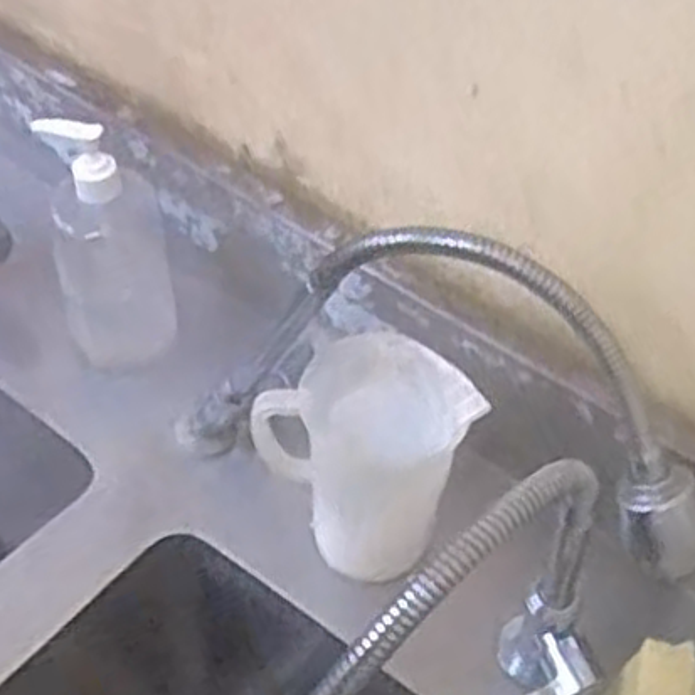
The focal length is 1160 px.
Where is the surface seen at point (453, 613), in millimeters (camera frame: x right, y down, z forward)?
(62, 155, 672)

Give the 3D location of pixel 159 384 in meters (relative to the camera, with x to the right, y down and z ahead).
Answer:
(-0.127, 0.025, 0.786)

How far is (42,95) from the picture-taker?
2.764ft

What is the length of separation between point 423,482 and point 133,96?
34.0 cm

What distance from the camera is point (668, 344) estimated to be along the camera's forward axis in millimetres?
592

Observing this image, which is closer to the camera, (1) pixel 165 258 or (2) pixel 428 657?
(2) pixel 428 657

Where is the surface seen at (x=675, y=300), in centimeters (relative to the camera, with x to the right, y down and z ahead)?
(16.6, -2.4, 57.9)

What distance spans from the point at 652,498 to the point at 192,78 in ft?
1.332

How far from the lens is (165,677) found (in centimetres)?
77.9

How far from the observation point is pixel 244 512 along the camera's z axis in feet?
2.379

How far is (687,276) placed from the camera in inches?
22.41

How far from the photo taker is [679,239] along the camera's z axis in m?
0.567

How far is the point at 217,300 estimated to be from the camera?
30.76 inches

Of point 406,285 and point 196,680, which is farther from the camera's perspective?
point 196,680

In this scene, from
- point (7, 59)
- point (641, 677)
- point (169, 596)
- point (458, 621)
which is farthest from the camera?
point (7, 59)

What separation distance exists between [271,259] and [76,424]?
17.1 centimetres

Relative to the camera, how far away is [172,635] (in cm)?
76.5

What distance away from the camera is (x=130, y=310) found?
2.587 ft

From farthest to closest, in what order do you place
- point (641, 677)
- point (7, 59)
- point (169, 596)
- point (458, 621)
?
1. point (7, 59)
2. point (169, 596)
3. point (458, 621)
4. point (641, 677)

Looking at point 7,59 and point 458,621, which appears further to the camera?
point 7,59

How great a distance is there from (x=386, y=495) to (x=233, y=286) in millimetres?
187

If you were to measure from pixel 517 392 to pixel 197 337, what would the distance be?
23.2 cm

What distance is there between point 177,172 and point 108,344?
12.7 cm
